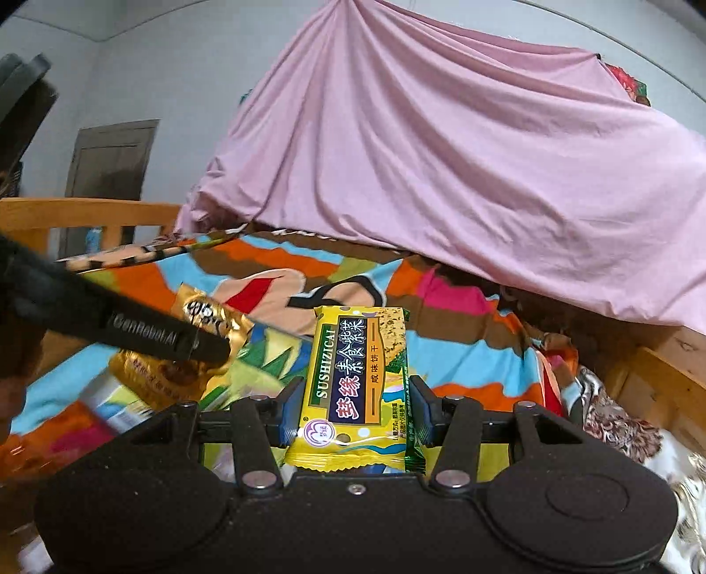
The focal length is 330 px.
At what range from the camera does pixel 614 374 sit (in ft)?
1.717

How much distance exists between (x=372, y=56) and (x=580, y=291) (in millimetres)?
802

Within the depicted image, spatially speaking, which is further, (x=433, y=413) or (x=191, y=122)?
(x=191, y=122)

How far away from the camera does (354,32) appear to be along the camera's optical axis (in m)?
0.776

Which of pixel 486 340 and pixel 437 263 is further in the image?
pixel 437 263

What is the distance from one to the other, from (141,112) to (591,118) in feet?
5.787

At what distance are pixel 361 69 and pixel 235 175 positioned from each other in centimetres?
46.4

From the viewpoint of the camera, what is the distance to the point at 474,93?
0.601 metres

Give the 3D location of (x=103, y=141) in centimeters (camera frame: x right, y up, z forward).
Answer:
(-140.3, 90.4, 124.7)

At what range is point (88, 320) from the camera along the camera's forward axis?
2.96 inches

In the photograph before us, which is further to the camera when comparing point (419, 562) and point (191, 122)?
point (191, 122)

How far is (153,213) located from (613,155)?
1.009 m

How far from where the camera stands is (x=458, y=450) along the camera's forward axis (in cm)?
6.7

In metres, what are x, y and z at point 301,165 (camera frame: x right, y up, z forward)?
(-0.147, 0.367, 0.810)

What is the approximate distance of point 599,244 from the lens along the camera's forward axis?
466mm

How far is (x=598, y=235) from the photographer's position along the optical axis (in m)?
0.464

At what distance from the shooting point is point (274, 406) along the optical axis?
10.2 cm

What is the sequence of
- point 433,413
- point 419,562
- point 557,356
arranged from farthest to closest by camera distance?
point 557,356, point 433,413, point 419,562

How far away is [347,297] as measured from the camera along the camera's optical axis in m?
0.525

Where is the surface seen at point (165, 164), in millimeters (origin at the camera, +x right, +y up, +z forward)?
(-821, 598, 1147)

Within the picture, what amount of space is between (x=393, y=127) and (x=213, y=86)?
88.4cm

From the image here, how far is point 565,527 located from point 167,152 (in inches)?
60.98

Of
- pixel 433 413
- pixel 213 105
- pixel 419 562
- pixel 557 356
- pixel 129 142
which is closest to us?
pixel 419 562
